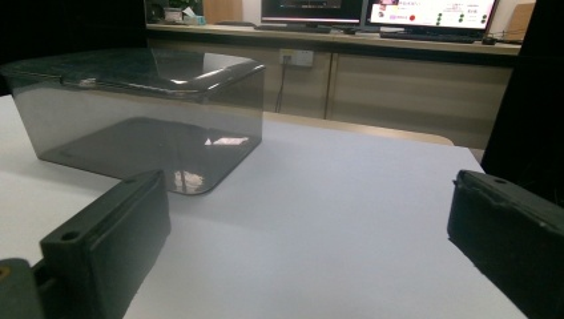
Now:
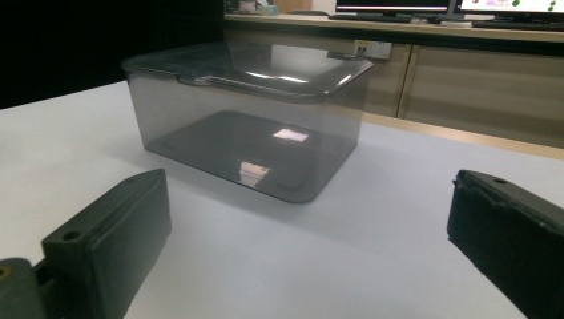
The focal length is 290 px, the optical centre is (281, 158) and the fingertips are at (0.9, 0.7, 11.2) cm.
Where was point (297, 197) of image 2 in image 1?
[193, 189]
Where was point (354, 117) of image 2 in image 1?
[252, 115]
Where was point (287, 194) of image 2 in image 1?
[184, 187]
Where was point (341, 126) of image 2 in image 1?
[235, 123]
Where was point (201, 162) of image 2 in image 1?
[101, 167]
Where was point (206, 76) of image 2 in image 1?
[89, 78]
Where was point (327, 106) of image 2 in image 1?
[211, 102]
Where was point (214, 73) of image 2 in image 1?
[100, 75]
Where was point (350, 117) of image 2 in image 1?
[247, 115]
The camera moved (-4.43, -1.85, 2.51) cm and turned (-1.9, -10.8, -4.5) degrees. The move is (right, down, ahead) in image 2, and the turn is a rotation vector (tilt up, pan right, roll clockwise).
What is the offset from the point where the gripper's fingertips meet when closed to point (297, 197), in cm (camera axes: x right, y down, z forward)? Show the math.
Match in image 1: (193, 189)
Lens distortion: small
Without the rotation = (193, 189) rotated by (1.9, 10.8, 4.5) degrees = (249, 174)
Disparity in x = 249 - 297 = -48 px
Pixels from centre = 249 - 281 = -32 px
Depth = (focal length * move right - pixels from centre * move ahead) / disparity = (290 * (-4.43) - (-32) * 2.51) / (-48) = (-1284.7 - (-80.32)) / (-48) = -1204.38 / (-48) = 25.1 cm
Right of the camera = (x - centre x) * depth / focal length = (297 - 281) * 25.1 / 290 = 1.4 cm
Down from the camera = (y - centre y) * depth / focal length = (197 - 158) * 25.1 / 290 = 3.4 cm
From the fingertips = (right, down, depth) - fingertips = (1.4, 3.4, 25.1) - (0.9, 0.7, 11.2) = (0.5, 2.7, 13.9) cm
Would the fingertips close on that exact spot? no
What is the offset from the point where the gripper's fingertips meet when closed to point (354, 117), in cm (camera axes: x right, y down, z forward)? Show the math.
Match in image 1: (252, 115)
Lens distortion: small
Without the rotation = (252, 115) rotated by (1.9, 10.8, 4.5) degrees = (311, 105)
Disparity in x = 311 - 354 = -43 px
Pixels from centre = 311 - 281 = 30 px
Depth = (focal length * move right - pixels from centre * move ahead) / disparity = (290 * (-4.43) - 30 * 2.51) / (-43) = (-1284.7 - 75.3) / (-43) = -1360 / (-43) = 31.6 cm
Right of the camera = (x - centre x) * depth / focal length = (354 - 281) * 31.6 / 290 = 8.0 cm
Down from the camera = (y - centre y) * depth / focal length = (117 - 158) * 31.6 / 290 = -4.5 cm
From the fingertips = (right, down, depth) - fingertips = (8.0, -4.5, 31.6) - (0.9, 0.7, 11.2) = (7.1, -5.2, 20.4) cm
Would the fingertips close on that exact spot? no
